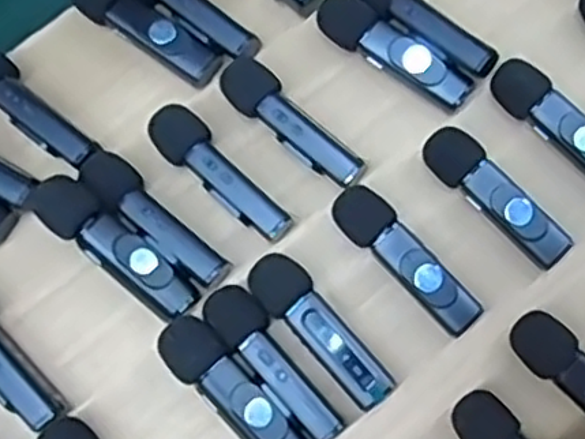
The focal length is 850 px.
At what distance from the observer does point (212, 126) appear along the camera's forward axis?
33.2 cm

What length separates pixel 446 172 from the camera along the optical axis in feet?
1.017

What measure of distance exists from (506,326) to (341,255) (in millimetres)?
67

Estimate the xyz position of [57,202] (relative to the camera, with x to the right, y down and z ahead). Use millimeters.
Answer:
(-83, -6, 316)

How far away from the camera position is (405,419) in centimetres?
30.6

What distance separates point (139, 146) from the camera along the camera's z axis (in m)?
0.333

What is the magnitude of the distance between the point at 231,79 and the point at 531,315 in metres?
0.142

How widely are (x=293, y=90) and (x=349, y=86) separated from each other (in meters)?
0.022

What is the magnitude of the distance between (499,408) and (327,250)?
85mm

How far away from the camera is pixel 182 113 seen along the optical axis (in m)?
0.325

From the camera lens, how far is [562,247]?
0.986 ft

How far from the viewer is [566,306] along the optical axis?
30.5 centimetres

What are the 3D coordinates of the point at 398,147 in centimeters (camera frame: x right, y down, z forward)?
(4.1, -2.8, 32.5)

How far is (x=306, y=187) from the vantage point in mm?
326

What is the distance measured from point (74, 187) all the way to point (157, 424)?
9.1 centimetres

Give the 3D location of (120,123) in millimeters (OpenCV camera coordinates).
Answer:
(-66, -38, 338)

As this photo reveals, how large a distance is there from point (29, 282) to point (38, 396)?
4.5 centimetres

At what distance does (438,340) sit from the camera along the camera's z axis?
12.17 inches

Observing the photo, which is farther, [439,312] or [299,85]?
[299,85]
